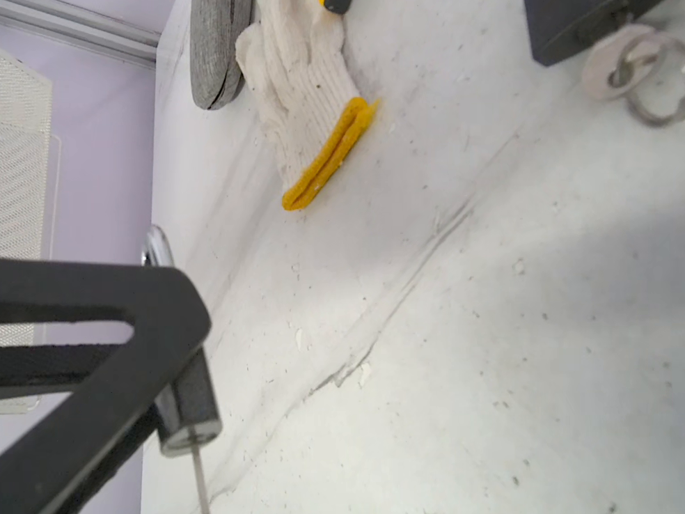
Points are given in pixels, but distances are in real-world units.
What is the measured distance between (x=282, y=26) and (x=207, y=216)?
0.170 metres

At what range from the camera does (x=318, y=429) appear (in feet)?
0.750

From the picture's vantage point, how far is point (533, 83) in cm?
16.8

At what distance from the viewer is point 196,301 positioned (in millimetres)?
90

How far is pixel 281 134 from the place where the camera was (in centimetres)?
27.8

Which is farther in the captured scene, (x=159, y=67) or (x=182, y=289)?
(x=159, y=67)

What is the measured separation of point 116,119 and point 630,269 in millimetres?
636

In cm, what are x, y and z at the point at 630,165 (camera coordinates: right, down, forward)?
(6.8, -2.0, 14.3)

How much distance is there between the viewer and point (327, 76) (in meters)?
0.245

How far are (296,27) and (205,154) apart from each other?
0.175 metres

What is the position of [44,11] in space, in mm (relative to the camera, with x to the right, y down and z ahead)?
(-388, -305, 567)

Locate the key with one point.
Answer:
(205, 503)

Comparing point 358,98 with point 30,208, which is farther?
point 30,208

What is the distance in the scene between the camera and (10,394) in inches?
3.93

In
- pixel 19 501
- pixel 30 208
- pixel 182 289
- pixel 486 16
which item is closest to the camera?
pixel 19 501

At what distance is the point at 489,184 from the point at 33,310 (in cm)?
14.5

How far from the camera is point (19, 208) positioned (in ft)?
1.279

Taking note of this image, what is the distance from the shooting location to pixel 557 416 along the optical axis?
14.5 cm
